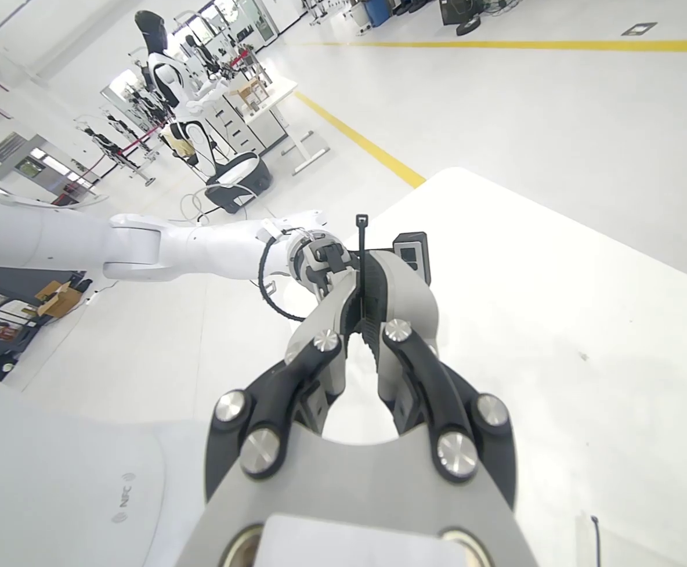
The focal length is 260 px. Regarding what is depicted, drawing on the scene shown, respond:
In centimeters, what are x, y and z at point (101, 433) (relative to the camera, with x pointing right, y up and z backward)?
(-26.0, -16.1, -31.1)

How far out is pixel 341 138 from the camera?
2.651 metres

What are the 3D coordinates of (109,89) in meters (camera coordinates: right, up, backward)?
(-4.321, 3.638, -4.923)

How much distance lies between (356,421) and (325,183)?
7.165ft

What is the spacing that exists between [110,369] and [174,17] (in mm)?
6710

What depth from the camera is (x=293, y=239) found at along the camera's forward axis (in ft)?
1.085

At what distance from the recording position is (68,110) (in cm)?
507.1

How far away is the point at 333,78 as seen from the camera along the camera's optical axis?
12.546 feet

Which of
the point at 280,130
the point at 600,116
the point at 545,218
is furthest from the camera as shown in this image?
the point at 280,130

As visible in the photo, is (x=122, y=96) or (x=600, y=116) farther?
(x=122, y=96)

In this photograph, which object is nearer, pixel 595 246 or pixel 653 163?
pixel 595 246

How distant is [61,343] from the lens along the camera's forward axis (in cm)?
330.5

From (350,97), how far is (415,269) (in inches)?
145.92

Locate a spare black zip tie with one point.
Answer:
[599,539]

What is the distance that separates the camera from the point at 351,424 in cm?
45.8

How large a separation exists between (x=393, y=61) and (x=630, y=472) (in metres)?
4.159

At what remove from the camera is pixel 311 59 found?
4.817 meters

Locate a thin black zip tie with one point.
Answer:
(363, 244)

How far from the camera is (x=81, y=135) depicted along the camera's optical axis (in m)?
5.335
